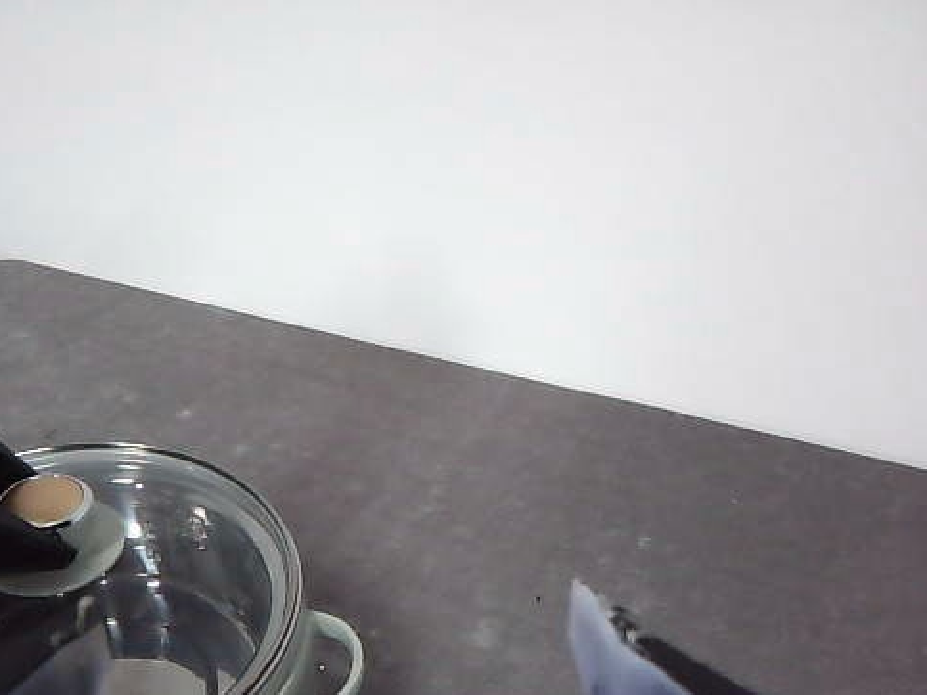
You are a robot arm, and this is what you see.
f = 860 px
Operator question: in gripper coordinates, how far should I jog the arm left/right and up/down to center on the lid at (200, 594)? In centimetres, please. left 8.6; down 19.3
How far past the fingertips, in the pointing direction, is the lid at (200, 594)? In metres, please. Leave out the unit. 0.340
